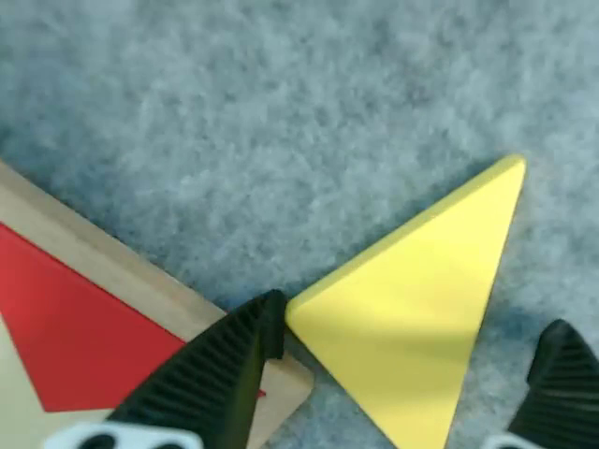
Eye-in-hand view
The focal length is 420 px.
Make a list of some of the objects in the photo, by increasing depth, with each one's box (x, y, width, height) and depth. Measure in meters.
yellow triangle block: [286, 155, 239, 294], 0.105 m
wooden puzzle board: [0, 162, 313, 287], 0.106 m
red triangle block: [0, 224, 184, 188], 0.116 m

